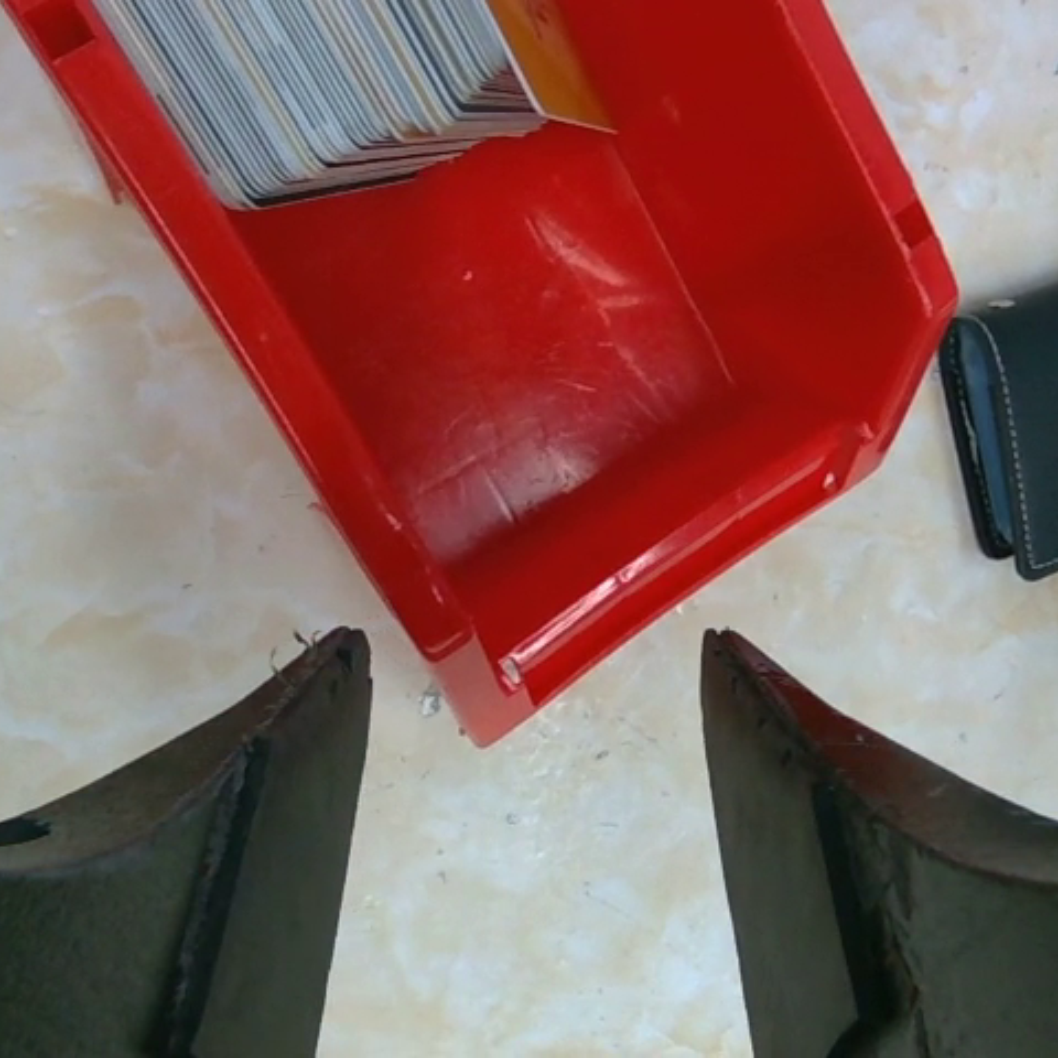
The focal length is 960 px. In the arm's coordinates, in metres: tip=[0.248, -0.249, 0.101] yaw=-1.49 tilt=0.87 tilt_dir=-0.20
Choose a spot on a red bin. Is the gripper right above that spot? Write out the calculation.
Red bin: pixel (583, 340)
Spot straight below the gripper: (480, 624)
Offset right in the image ≈ 0.041 m
Offset up in the image ≈ 0.062 m
Image right, in the arm's axes = (cos(yaw), sin(yaw)) = (cos(-1.49), sin(-1.49)) = (0.081, -0.997)
Image up, in the arm's axes = (-sin(yaw), cos(yaw)) = (0.997, 0.081)
Move = offset right · image right + offset up · image up = 0.041 · (0.081, -0.997) + 0.062 · (0.997, 0.081) = (0.065, -0.036) m
Goal = tip + move = (0.248, -0.249) + (0.065, -0.036) = (0.313, -0.285) m
Length of the move = √(0.065² + (-0.036)²) = 0.074 m
Lined up (within 0.02 m)? 0.074 ≥ 0.02, so no
